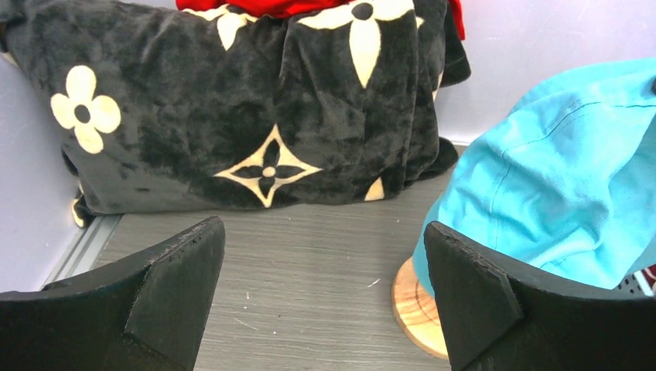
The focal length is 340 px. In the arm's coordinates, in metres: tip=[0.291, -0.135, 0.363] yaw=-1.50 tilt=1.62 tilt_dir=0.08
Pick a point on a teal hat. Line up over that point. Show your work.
Teal hat: pixel (557, 185)
Where the gripper would land: below the image
Gap right in the image: about 0.143 m
Gap up in the image: about 0.049 m
Image right, in the arm's axes = (cos(yaw), sin(yaw)) = (cos(-1.50), sin(-1.50)) = (0.071, -0.997)
Image up, in the arm's axes = (-sin(yaw), cos(yaw)) = (0.997, 0.071)
Move = gap right * image right + gap up * image up = 0.143 * (0.071, -0.997) + 0.049 * (0.997, 0.071) = (0.059, -0.139) m
Goal = tip + move = (0.291, -0.135) + (0.059, -0.139) = (0.350, -0.274) m
Distance to move = sqrt(0.059^2 + (-0.139)^2) = 0.151 m
Lined up already (within 0.02 m)? 0.151 >= 0.02, so no
